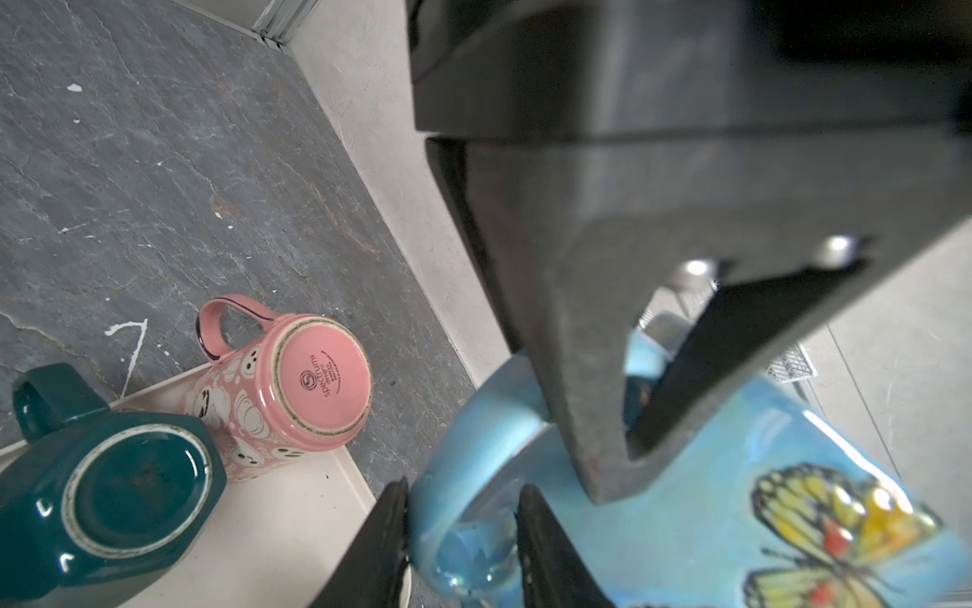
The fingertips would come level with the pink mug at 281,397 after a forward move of 9 centimeters.
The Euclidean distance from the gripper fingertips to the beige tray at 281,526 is 26 centimeters.
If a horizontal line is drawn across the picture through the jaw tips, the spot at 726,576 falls below it.
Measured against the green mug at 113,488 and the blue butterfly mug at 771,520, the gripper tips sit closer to the blue butterfly mug.
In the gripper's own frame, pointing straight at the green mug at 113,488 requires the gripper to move down.
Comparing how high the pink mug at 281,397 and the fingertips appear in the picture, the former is higher.
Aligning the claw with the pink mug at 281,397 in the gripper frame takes 10 centimeters left and 5 centimeters down.
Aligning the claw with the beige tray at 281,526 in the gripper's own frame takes 14 centimeters left and 19 centimeters down.
